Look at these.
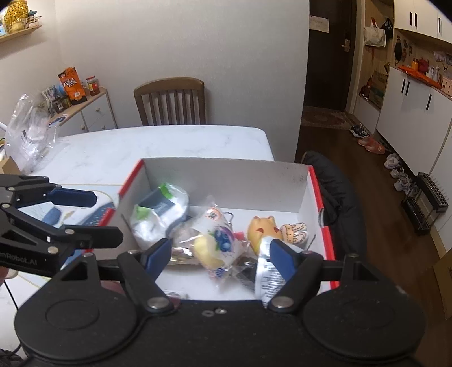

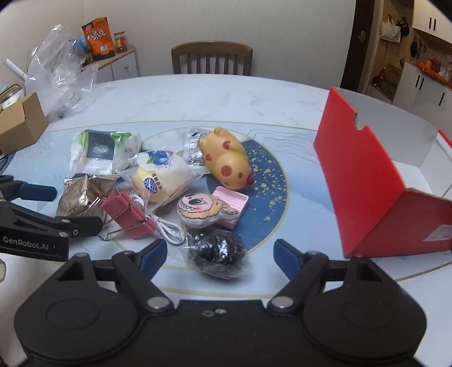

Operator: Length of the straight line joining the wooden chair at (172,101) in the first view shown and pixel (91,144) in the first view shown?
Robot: Roughly 73.6 cm in a straight line.
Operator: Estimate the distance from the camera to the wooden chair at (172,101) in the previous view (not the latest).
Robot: The wooden chair at (172,101) in the previous view (not the latest) sits about 122.7 cm away.
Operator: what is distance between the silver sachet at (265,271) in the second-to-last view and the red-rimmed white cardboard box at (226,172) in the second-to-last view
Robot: Estimated: 16.4 cm.
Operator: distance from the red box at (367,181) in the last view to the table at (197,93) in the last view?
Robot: The distance is about 41.7 cm.
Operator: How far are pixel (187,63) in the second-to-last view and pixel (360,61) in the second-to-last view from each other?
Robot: Roughly 237.1 cm.
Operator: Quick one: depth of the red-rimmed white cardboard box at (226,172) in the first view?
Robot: I'd estimate 33.5 cm.
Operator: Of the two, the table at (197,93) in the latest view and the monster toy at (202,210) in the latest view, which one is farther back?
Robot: The table is the more distant one.
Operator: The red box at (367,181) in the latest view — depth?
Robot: 16.5 cm from the camera.
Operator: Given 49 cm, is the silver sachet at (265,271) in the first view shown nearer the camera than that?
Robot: Yes
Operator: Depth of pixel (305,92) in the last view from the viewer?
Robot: I'd say 50.1 cm.
